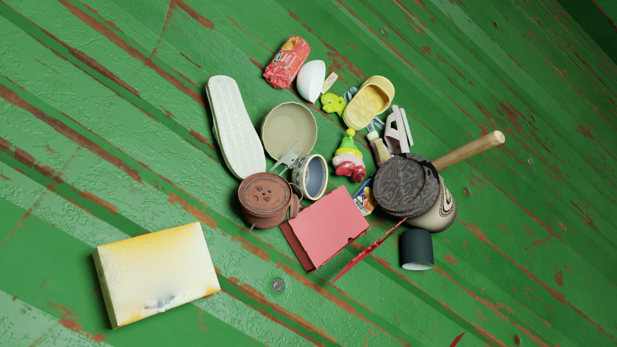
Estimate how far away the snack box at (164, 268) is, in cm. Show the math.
Opposite edges: (101, 289), (210, 255)
True size across the view ≈ 21.3 cm
Size in the image = √((210 - 101)² + (289 - 255)²) = 114 px
Focal length ≈ 440 px
Distance from the camera = focal length × true size / size in the image = 440 × 21.3 / 114 = 82.2 cm
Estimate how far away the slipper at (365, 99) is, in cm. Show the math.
Opposite edges: (387, 78), (348, 127)
True size across the view ≈ 18.4 cm
Size in the image = √((387 - 348)² + (127 - 78)²) = 63 px
Distance from the camera = focal length × true size / size in the image = 440 × 18.4 / 63 = 128.5 cm
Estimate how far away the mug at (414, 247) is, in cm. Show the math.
Opposite edges: (416, 228), (416, 270)
True size across the view ≈ 11.7 cm
Size in the image = 270 - 228 = 42 px
Distance from the camera = focal length × true size / size in the image = 440 × 11.7 / 42 = 122.6 cm
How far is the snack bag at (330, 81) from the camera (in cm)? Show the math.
Opposite edges: (336, 73), (320, 93)
True size across the view ≈ 7.3 cm
Size in the image = √((336 - 320)² + (93 - 73)²) = 26 px
Distance from the camera = focal length × true size / size in the image = 440 × 7.3 / 26 = 123.5 cm
